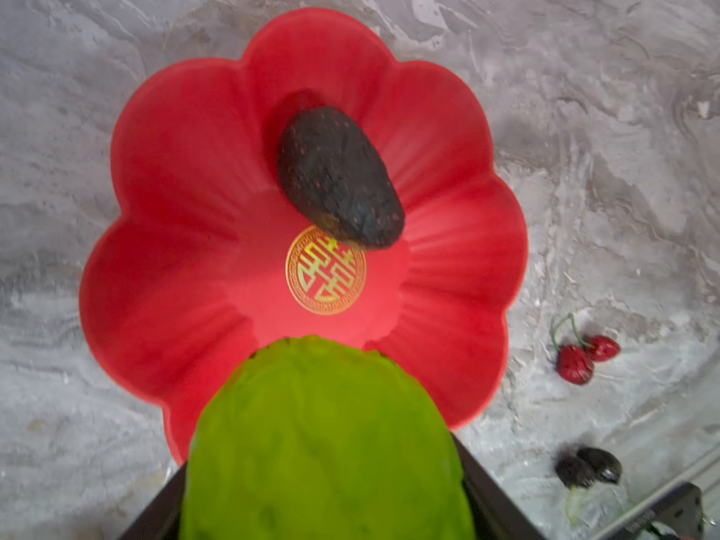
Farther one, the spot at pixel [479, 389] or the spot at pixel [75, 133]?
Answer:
spot at pixel [479, 389]
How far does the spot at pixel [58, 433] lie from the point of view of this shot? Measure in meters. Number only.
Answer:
0.155
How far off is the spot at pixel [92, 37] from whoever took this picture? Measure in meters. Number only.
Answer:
0.157
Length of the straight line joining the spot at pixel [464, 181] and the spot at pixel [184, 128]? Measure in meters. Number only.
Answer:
0.173
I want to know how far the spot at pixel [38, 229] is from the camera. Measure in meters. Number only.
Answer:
0.149
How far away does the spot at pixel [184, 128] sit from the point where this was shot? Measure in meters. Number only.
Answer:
0.143
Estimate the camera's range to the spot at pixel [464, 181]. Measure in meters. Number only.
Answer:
0.216
